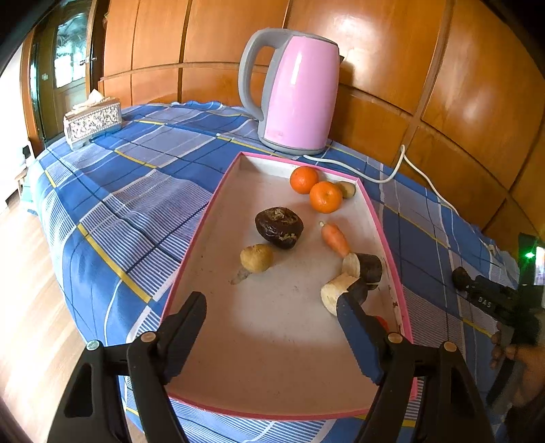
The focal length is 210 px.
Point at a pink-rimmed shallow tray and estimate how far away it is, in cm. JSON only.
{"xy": [269, 354], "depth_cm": 13.8}
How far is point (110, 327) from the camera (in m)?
0.131
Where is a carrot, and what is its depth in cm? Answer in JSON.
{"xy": [332, 234], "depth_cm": 21.4}
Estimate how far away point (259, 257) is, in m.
0.171
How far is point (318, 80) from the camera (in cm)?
28.0
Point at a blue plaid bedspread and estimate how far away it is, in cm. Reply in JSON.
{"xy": [120, 205], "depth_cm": 21.7}
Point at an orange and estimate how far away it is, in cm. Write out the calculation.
Pixel: (326, 196)
Edge pixels: (325, 181), (325, 213)
Span in pixels = 213 - 181 = 32 px
True span ~ 3.9 cm
Depth = focal length * true span / span in pixels = 210 * 3.9 / 32 = 25.6 cm
